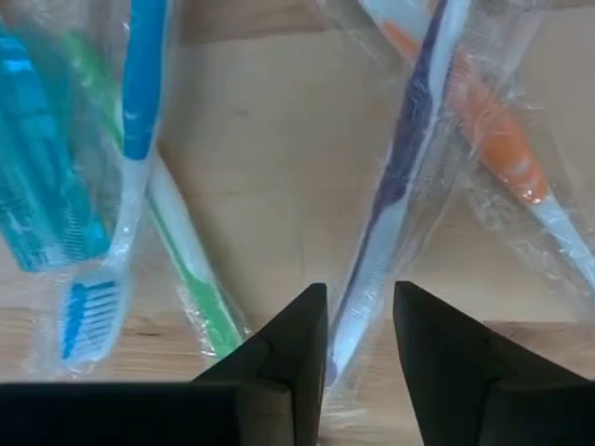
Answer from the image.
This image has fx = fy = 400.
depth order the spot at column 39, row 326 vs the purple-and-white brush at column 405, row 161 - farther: spot at column 39, row 326
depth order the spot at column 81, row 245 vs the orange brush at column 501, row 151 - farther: spot at column 81, row 245
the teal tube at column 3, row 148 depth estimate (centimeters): 11.8
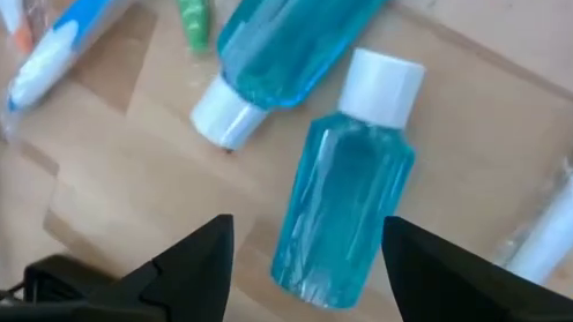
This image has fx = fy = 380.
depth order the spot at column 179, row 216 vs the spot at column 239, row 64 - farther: spot at column 179, row 216
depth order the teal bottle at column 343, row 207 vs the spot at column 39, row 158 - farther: spot at column 39, row 158
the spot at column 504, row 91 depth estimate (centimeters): 12.1
